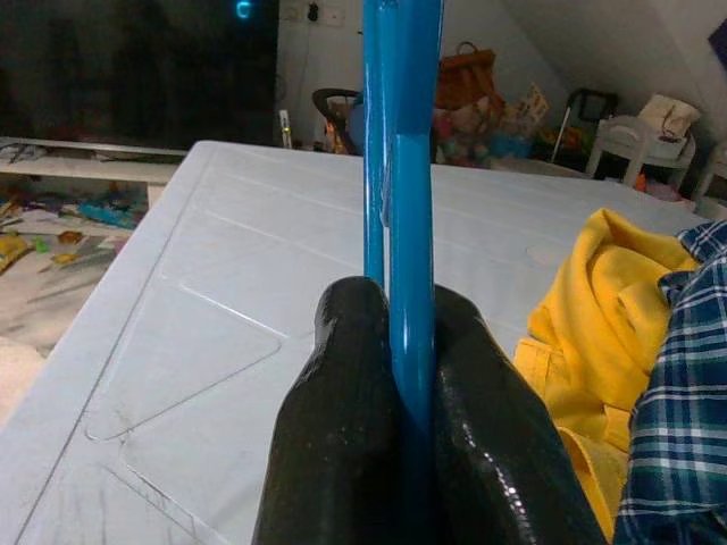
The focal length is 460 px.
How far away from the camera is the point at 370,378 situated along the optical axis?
0.208 ft

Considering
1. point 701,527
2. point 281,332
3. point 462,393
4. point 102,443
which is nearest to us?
point 462,393

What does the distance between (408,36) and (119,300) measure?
0.919 feet

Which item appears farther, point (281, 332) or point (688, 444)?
point (281, 332)

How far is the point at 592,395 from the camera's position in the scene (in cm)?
23.3

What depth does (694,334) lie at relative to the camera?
17.5cm

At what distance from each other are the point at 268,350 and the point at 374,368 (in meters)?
0.213

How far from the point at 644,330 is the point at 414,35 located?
20.0 centimetres

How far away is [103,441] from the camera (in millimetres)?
195

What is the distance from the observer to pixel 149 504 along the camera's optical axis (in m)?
0.172

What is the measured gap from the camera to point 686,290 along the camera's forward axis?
7.50 inches

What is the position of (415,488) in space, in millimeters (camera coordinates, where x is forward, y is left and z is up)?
(64, -7, -30)

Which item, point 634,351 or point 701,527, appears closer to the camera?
point 701,527

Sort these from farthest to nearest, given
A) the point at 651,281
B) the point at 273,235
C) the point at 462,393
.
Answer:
the point at 273,235 > the point at 651,281 > the point at 462,393

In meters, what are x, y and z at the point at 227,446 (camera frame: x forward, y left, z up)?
(0.202, 0.061, -0.077)

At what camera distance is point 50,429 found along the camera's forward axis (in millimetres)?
196

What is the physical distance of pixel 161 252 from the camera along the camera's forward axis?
0.360m

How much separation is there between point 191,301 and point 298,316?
7.1cm

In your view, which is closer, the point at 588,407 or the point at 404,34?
the point at 404,34

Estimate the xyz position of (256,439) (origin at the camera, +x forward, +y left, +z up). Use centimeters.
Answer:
(20.8, 5.0, -7.6)

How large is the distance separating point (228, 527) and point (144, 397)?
0.082 m

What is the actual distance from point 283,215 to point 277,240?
0.218ft

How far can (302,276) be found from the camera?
35.9 centimetres
